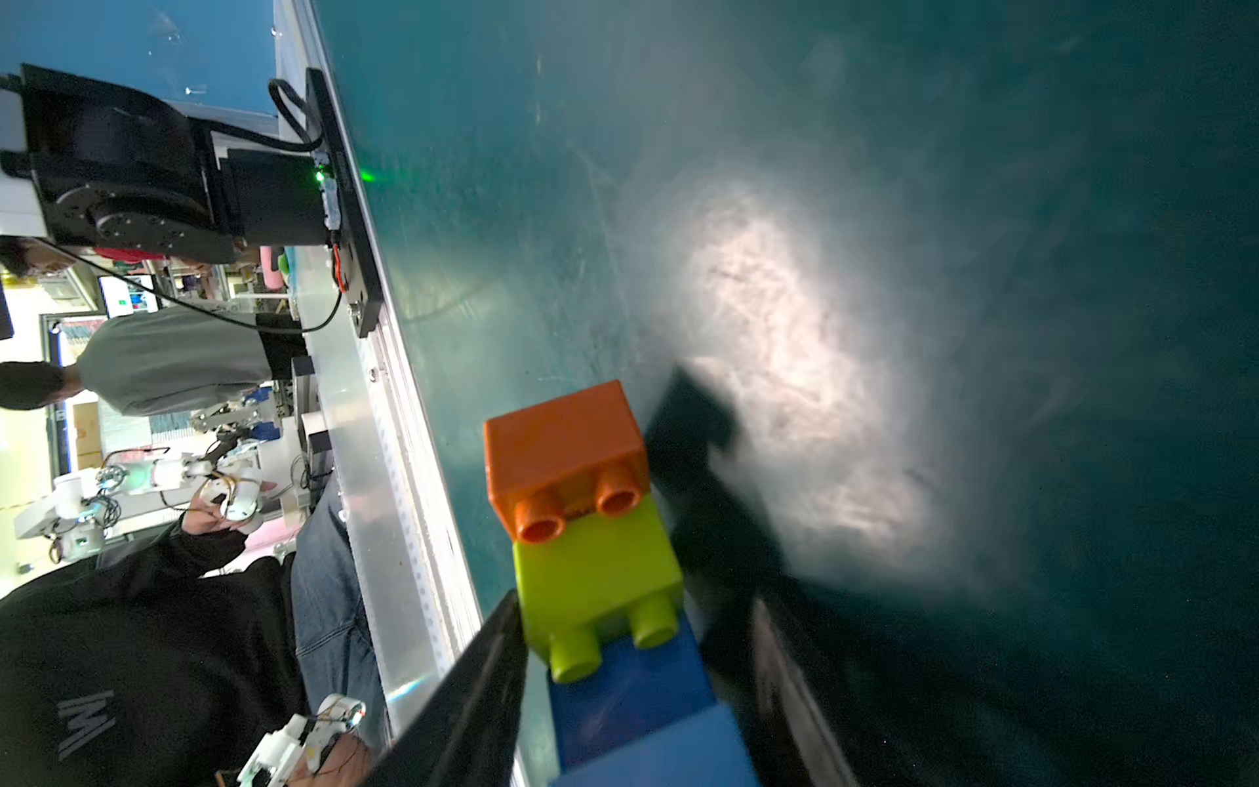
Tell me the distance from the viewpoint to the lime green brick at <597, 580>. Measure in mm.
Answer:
About 83mm.
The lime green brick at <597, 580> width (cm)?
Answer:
About 3.0cm.
